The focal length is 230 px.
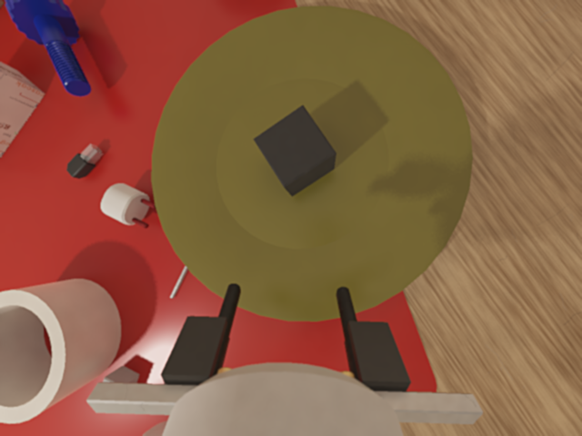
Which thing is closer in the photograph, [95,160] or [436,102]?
[436,102]

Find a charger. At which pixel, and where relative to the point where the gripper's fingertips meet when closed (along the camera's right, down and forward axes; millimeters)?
(126, 204), offset (-139, -49, 76)

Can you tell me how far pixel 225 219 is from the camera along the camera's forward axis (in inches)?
8.14

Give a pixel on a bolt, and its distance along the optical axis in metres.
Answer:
(53, 37), 0.215 metres

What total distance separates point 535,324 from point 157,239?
1.039ft

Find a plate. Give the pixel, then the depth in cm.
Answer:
[346, 211], 19.4 cm

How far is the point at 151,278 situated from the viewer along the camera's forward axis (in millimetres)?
220

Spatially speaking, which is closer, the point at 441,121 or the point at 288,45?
the point at 441,121

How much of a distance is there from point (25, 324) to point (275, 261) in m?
0.24

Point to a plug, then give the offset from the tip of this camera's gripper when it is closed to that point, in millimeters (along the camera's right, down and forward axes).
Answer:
(84, 162), offset (-199, -92, 102)

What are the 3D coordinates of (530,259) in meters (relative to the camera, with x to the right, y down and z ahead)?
(0.181, 0.031, 0.177)

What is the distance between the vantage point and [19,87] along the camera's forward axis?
23.3 centimetres

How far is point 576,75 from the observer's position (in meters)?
0.18

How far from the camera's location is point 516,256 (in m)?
0.18

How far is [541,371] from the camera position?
17.1 centimetres

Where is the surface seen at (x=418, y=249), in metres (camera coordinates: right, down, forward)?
(0.095, 0.023, 0.174)

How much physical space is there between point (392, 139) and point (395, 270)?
0.344 feet

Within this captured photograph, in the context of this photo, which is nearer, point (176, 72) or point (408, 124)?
point (408, 124)

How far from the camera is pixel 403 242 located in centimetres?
17.8

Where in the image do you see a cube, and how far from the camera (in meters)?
[296, 151], 0.160 meters

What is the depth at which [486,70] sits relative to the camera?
19.0 centimetres

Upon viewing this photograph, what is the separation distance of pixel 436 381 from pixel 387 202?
14.3 centimetres
